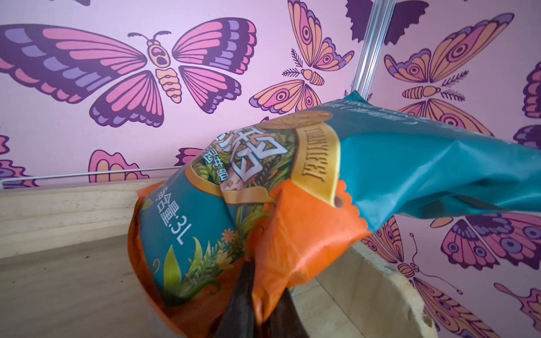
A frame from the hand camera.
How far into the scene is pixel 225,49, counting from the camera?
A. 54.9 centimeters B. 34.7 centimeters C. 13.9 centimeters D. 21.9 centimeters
B
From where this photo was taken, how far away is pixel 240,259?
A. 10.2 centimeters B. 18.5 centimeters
A
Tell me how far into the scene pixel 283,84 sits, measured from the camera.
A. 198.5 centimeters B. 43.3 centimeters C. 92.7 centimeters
B
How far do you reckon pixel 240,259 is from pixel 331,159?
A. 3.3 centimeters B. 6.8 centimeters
B
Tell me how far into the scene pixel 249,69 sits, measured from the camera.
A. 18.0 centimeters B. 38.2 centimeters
B
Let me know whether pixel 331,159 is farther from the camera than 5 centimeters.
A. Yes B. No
A
